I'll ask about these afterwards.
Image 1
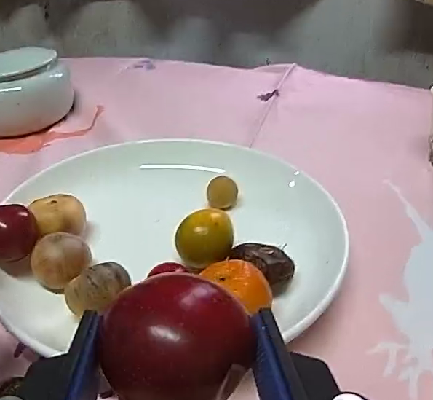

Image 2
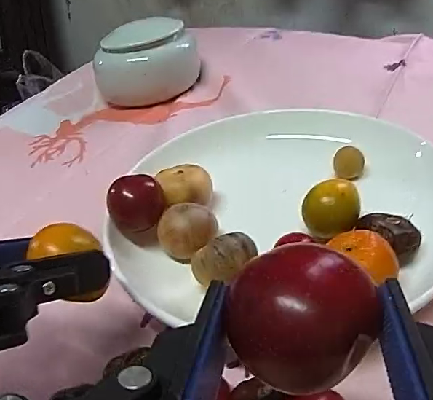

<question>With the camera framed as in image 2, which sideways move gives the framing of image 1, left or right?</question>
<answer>right</answer>
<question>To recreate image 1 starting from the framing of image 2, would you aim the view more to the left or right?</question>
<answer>right</answer>
